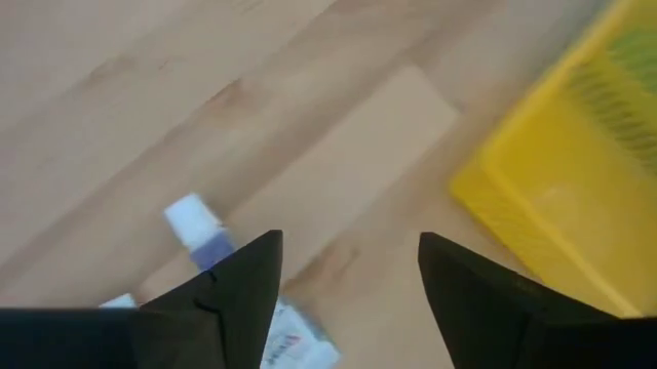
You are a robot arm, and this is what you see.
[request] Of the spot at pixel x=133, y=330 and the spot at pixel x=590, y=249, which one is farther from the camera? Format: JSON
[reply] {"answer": "spot at pixel x=590, y=249"}
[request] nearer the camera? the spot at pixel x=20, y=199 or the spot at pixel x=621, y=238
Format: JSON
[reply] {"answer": "spot at pixel x=20, y=199"}
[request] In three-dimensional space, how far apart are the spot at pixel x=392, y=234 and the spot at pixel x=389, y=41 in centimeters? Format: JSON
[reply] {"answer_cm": 10.4}
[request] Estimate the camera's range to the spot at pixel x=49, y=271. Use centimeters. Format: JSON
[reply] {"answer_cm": 14.5}
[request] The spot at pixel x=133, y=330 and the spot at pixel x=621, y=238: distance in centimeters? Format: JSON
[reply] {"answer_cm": 23.6}
